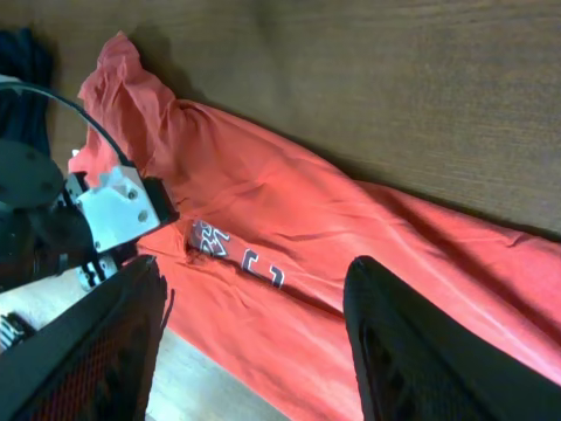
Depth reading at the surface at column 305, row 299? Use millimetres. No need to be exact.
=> Roughly 343 millimeters.
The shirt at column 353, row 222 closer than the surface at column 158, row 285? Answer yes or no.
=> No.
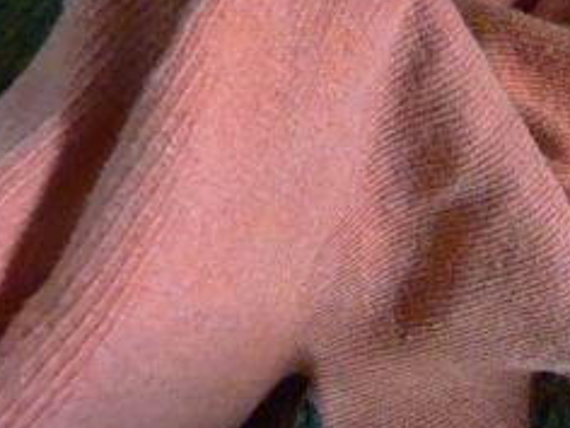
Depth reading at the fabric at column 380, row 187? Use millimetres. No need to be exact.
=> Roughly 79 millimeters.
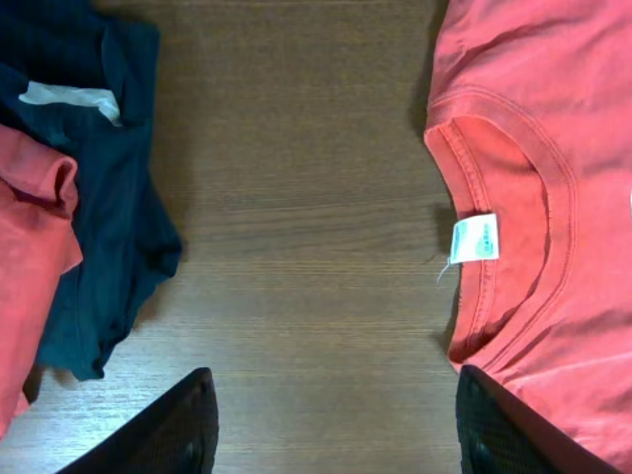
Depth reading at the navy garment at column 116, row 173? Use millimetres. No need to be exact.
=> Roughly 267 millimeters.
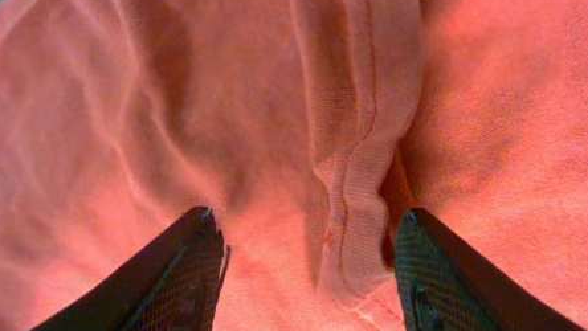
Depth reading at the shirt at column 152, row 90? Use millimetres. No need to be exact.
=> Roughly 168 millimeters.
